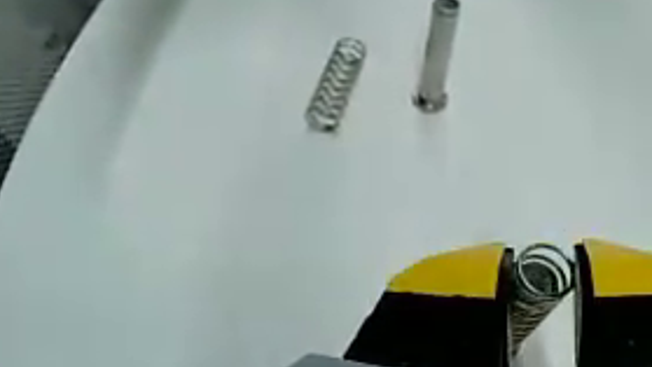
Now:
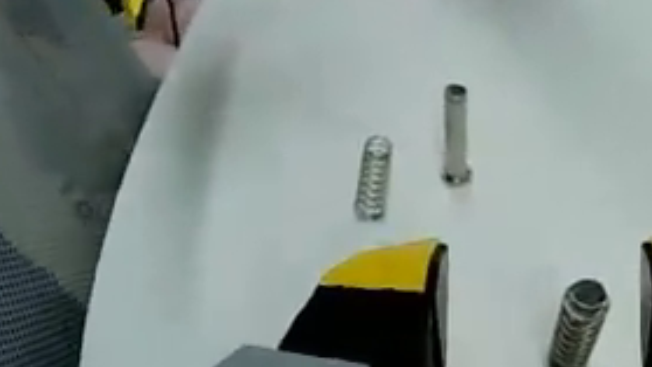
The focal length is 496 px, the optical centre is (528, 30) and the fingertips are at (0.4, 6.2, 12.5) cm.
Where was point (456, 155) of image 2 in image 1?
[434, 77]
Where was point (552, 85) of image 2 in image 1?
[558, 22]
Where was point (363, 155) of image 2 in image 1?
[331, 56]
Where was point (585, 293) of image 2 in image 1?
[540, 280]
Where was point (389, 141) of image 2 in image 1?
[363, 46]
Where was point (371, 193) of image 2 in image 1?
[330, 101]
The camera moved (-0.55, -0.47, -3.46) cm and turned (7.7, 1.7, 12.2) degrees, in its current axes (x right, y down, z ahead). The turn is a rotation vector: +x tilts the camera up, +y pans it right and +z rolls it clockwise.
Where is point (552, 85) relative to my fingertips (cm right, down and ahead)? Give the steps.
In image 1: (558, 22)
Lens distortion: small
Corrected for the turn = (558, 22) rotated by (-7.7, -1.7, -12.2) degrees = (548, 84)
Shift in x = 548 - 552 = -4 px, too small to triangulate
Estimated depth ~ 35.6 cm
Right of the camera = (x - centre x) * depth / focal length = (552 - 528) * 35.6 / 496 = 1.7 cm
Down from the camera = (y - centre y) * depth / focal length = (85 - 30) * 35.6 / 496 = 3.9 cm
Offset = (right, down, depth) - fingertips = (1.7, 3.9, 35.6) - (0.4, 6.2, 12.5) = (1.3, -2.3, 23.1) cm
Would the fingertips close on that exact spot? no
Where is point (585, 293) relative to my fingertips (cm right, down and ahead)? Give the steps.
In image 1: (540, 280)
Lens distortion: too large to triangulate
Estimated depth ~ 14.1 cm
Right of the camera ~ 1.8 cm
Down from the camera ~ 8.4 cm
Offset = (right, down, depth) - fingertips = (1.8, 8.4, 14.1) - (0.4, 6.2, 12.5) = (1.4, 2.2, 1.6) cm
Would the fingertips close on that exact spot? no
